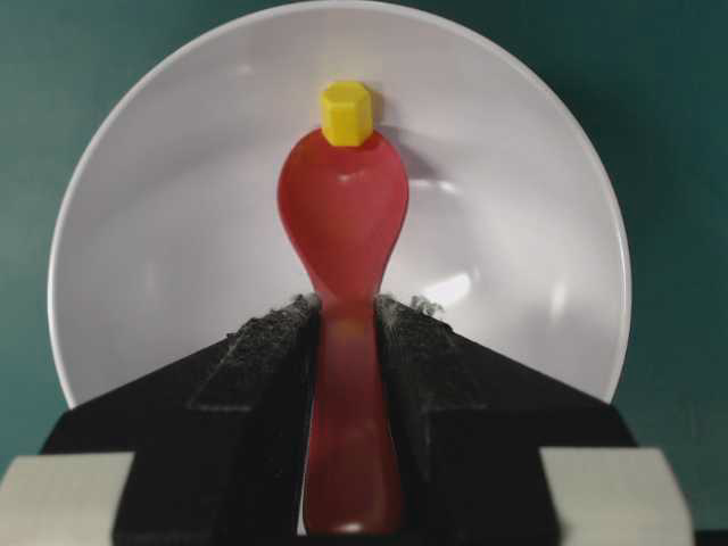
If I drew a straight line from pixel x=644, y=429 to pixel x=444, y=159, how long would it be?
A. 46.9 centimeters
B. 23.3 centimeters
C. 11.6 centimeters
C
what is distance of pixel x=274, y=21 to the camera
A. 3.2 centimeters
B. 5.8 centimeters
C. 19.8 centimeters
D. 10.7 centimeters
C
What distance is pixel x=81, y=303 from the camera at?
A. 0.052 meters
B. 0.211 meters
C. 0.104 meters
B
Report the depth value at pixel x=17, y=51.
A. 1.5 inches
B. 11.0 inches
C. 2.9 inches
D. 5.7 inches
B
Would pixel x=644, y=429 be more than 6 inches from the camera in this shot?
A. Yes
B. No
A
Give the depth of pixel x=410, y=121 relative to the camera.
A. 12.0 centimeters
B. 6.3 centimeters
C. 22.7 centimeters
C
